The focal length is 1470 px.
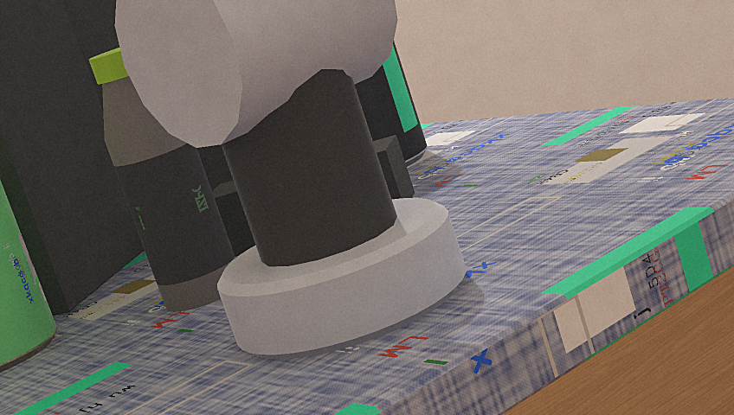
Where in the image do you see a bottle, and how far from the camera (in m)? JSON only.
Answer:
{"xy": [163, 193], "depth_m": 0.739}

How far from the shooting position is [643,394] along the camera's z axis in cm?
273.0

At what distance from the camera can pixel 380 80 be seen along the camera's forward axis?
0.911 metres

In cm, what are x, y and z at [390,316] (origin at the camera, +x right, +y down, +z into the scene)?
(1.0, 4.5, 60.7)

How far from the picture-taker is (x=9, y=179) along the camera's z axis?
81.0cm

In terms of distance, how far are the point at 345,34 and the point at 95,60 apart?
17.6 centimetres

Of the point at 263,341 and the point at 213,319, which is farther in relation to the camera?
the point at 213,319

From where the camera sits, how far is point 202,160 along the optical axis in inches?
38.76

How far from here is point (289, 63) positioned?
593mm

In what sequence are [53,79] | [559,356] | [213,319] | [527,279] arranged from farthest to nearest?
[53,79], [213,319], [527,279], [559,356]

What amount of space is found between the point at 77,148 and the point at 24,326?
15.4cm

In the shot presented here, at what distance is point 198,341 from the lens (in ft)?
2.264

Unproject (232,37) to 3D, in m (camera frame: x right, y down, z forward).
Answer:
(-0.052, -0.066, 0.571)

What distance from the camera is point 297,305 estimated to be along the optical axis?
604mm

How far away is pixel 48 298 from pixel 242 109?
287 mm

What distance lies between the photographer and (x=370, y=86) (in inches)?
35.75

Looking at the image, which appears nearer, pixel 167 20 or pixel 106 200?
pixel 167 20

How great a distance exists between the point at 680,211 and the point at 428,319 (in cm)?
12.6
